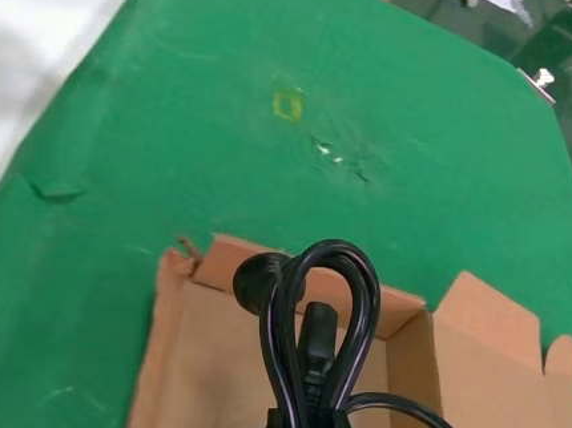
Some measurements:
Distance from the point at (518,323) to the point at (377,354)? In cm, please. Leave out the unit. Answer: 14.6
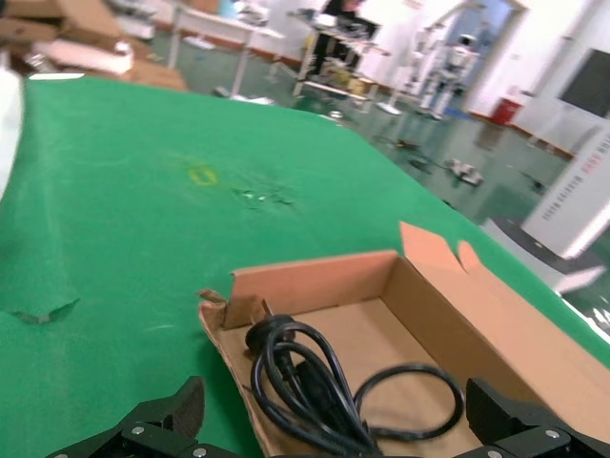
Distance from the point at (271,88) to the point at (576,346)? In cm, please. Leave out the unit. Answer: 419.3
